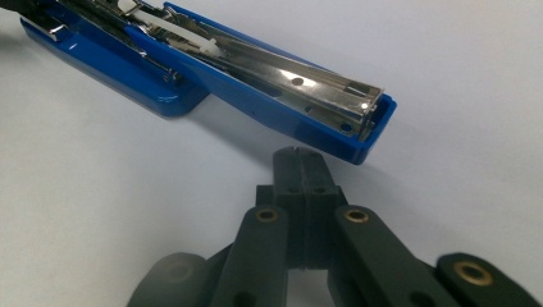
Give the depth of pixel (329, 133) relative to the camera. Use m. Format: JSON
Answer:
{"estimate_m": 0.087}
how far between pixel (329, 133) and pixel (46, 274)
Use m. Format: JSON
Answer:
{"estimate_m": 0.111}
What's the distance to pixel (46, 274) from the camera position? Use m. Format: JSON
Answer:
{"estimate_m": 0.099}
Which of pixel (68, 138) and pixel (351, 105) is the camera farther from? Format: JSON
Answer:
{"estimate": "pixel (68, 138)"}
